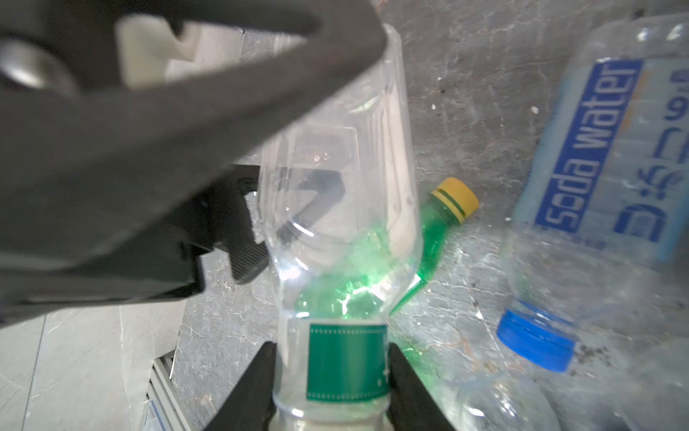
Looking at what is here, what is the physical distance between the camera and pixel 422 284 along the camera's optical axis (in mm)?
173

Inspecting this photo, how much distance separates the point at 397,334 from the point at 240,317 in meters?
0.242

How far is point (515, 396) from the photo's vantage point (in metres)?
0.159

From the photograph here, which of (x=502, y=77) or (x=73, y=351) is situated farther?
(x=73, y=351)

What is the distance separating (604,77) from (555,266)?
0.278ft

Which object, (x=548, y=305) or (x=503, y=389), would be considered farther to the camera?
(x=503, y=389)

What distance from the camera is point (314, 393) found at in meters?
0.062

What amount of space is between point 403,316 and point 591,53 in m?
0.193

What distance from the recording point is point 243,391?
6.1cm

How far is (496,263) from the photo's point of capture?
175mm

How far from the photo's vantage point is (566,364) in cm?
12.5

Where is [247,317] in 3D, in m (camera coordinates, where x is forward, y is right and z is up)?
(0.345, -0.117, -0.135)

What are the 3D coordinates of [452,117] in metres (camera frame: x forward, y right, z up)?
(0.206, 0.105, 0.079)

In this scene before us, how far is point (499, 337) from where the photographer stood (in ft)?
0.463

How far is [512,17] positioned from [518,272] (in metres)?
0.187

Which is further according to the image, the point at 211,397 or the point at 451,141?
the point at 211,397

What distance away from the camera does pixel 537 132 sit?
170 millimetres
